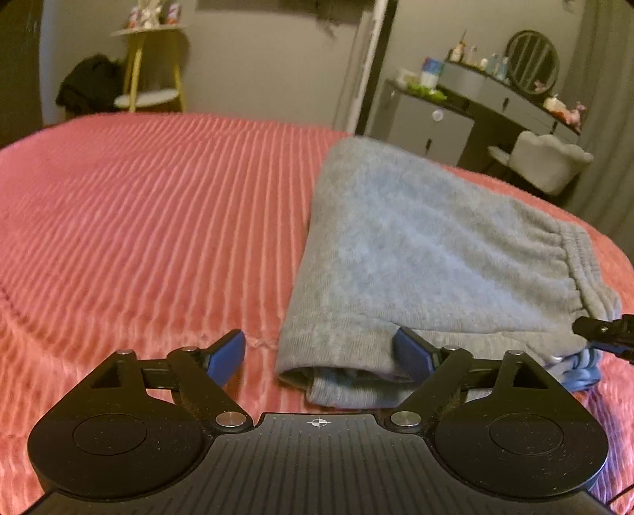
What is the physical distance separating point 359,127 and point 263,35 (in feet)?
2.589

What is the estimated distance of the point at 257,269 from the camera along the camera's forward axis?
0.753 ft

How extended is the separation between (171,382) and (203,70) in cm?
188.3

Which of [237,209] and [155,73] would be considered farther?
[155,73]

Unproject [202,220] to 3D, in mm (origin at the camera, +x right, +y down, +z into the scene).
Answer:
(-107, -40, 258)

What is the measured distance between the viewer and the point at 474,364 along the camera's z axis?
85 millimetres

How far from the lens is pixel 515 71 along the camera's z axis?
46.52 inches

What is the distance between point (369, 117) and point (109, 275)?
4.831ft

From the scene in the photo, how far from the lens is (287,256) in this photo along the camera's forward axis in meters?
0.244

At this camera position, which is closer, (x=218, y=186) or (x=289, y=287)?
(x=289, y=287)

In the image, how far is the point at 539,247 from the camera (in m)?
0.225

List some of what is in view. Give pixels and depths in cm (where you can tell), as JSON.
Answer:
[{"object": "round mirror", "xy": [531, 60]}, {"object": "yellow side table", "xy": [151, 67], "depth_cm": 130.7}, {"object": "white chair", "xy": [547, 159], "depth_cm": 100.8}, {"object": "pink ribbed bedspread", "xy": [139, 222], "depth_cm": 23.9}]

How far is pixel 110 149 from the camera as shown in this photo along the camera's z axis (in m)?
0.322

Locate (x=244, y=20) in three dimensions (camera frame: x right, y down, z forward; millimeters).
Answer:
(-413, -1365, 1205)

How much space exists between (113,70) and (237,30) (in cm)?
79.1

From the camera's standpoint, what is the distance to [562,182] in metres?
1.061

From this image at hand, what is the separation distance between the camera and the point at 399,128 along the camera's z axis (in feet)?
3.990

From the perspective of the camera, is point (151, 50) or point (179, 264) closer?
point (179, 264)
